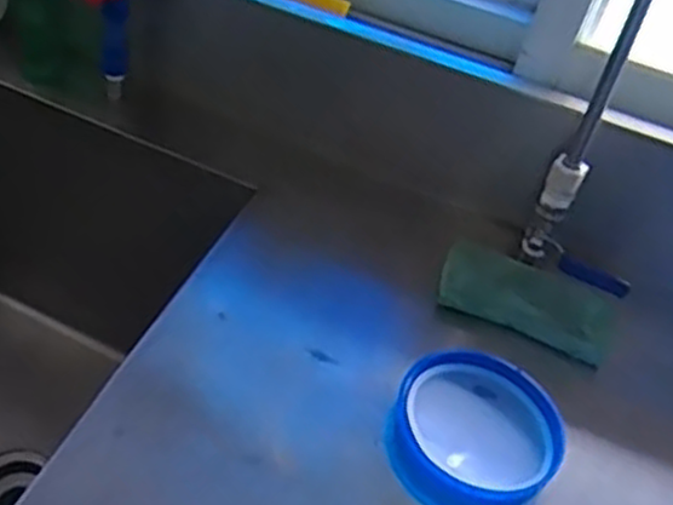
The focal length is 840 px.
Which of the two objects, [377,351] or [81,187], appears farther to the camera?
[81,187]

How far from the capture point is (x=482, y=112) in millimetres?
827

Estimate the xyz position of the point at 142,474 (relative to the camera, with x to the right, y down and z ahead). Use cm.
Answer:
(-14.0, 15.9, 60.6)

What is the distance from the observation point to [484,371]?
70.9cm

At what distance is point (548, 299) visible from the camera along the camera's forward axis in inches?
29.47

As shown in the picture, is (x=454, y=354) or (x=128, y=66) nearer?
(x=454, y=354)

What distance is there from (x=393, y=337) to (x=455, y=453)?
120 mm

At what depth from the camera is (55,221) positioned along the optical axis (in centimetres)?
125.6

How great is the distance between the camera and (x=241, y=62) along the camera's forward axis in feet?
2.772

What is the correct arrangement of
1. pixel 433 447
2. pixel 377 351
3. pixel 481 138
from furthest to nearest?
1. pixel 481 138
2. pixel 377 351
3. pixel 433 447

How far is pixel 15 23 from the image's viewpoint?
2.915ft

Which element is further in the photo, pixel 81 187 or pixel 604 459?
pixel 81 187

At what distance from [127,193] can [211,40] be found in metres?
0.504

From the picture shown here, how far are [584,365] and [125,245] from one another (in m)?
0.813

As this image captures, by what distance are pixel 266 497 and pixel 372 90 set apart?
0.417 meters

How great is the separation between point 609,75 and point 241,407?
38.4cm

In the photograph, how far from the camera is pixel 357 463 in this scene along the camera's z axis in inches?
25.47

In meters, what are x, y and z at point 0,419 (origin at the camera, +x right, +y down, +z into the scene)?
(-0.522, 0.261, 1.279)

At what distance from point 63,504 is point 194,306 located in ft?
0.627

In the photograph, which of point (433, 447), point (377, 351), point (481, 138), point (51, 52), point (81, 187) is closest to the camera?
point (433, 447)

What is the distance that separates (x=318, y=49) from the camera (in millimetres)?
828

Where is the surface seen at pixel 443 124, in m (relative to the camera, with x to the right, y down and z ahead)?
(0.106, -0.128, 0.844)
